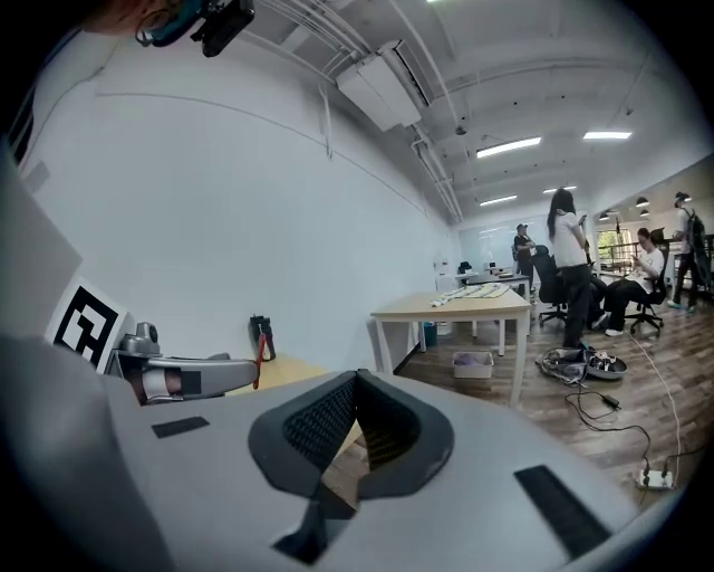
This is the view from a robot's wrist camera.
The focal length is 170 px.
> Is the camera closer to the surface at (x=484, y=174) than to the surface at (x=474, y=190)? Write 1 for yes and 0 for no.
1
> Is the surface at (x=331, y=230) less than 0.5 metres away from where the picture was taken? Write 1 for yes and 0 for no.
0
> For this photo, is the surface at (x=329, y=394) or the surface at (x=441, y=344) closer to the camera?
surface at (x=329, y=394)
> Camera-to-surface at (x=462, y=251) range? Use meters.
4.78
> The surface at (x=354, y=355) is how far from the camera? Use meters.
1.12
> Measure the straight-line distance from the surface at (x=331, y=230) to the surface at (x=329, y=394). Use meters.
1.12
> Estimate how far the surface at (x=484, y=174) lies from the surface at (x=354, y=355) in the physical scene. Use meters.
5.41
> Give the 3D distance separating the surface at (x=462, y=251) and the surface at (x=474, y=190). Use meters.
1.91
